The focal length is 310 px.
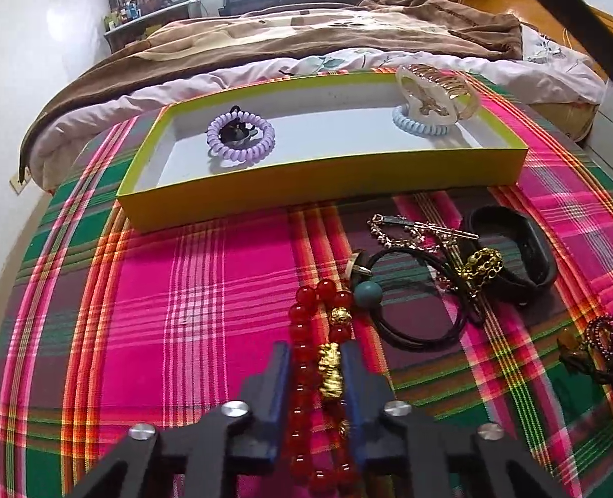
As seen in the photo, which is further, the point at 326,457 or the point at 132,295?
the point at 132,295

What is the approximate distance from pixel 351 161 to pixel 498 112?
10.09 inches

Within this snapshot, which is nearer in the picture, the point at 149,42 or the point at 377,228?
the point at 377,228

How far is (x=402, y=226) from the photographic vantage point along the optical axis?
0.564 ft

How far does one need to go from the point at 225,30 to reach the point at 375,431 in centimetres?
116.8

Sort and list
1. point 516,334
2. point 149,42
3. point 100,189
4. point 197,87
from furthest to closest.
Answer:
point 149,42
point 197,87
point 100,189
point 516,334

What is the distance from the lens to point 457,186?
190 millimetres

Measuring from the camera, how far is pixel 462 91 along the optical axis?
19.8 centimetres

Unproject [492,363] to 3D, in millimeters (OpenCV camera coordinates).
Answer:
(85, 51, 115)

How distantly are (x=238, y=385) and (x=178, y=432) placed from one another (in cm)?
5.5

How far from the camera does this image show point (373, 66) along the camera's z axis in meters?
0.577

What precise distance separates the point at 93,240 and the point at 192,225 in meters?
0.087

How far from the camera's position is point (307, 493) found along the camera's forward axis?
9.0 cm

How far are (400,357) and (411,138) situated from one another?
184 mm

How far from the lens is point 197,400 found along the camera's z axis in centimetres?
11.8

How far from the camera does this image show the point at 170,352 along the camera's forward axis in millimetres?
134

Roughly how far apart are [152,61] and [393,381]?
0.970 metres

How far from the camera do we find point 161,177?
0.233 meters

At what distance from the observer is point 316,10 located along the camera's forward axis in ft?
4.562

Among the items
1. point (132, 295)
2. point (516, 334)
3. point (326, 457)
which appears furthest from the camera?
point (132, 295)

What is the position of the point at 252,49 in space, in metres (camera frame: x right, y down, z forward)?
(-0.146, -0.531, 0.686)

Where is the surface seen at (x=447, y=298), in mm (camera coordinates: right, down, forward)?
(70, 24, 141)

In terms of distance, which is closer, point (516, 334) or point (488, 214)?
point (516, 334)
